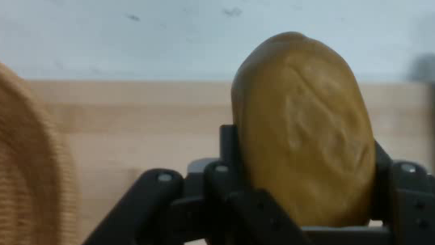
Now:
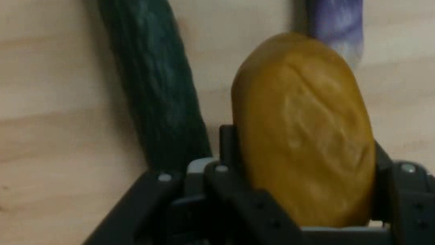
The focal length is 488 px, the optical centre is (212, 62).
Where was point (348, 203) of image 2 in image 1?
moved
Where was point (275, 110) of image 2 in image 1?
moved
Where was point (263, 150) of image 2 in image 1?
moved
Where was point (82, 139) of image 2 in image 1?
out of view
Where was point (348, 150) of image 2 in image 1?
moved
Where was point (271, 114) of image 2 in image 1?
moved
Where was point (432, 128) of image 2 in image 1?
out of view
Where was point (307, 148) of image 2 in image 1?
moved
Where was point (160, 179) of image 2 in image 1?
on the gripper
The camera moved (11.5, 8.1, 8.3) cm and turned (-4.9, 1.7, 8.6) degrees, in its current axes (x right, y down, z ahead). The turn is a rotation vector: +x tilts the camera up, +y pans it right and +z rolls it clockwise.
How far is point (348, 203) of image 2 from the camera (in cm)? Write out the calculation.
Match in image 1: it moved, so can't triangulate
Depth ≈ 13.6 cm
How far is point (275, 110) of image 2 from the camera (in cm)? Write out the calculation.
Match in image 1: it moved, so can't triangulate
Depth ≈ 14.6 cm
